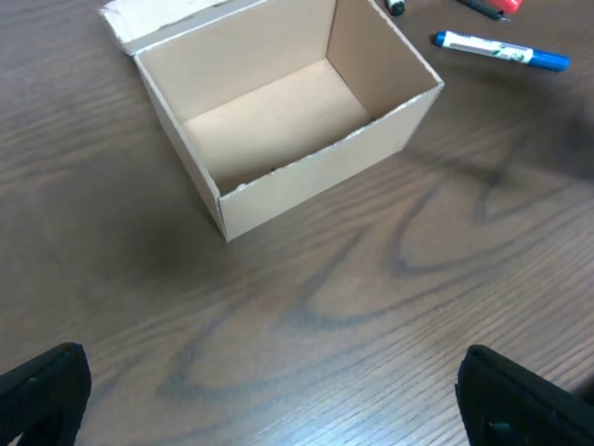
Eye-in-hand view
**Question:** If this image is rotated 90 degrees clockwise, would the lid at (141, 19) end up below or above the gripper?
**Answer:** above

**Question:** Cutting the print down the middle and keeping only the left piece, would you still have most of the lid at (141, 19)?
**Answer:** yes

